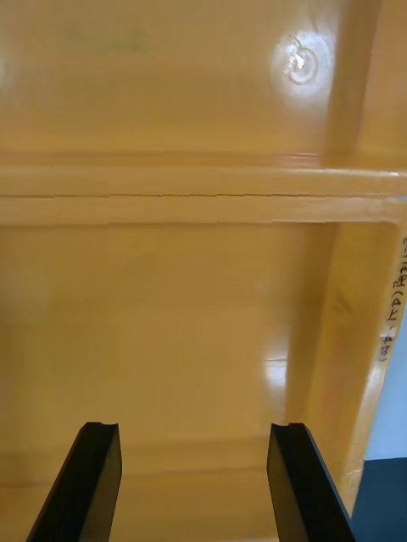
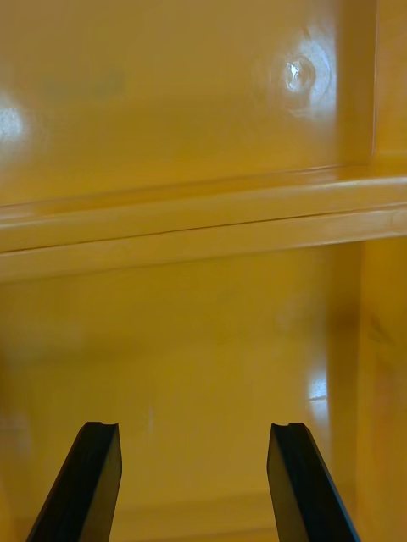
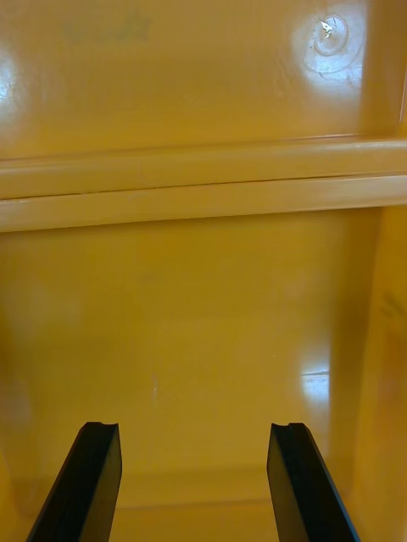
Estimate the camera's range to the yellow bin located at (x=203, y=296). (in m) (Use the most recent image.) 0.241
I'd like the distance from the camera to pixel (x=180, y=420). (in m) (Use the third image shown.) 0.275
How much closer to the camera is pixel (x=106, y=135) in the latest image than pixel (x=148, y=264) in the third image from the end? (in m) 0.053
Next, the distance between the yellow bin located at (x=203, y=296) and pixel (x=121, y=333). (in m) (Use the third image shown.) 0.068
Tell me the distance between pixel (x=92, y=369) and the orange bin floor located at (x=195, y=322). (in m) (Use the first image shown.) 0.098
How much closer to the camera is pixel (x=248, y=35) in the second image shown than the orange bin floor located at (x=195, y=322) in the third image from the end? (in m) 0.086
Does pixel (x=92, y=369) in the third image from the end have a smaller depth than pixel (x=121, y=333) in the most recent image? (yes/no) No
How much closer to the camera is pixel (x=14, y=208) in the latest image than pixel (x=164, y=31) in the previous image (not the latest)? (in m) 0.037
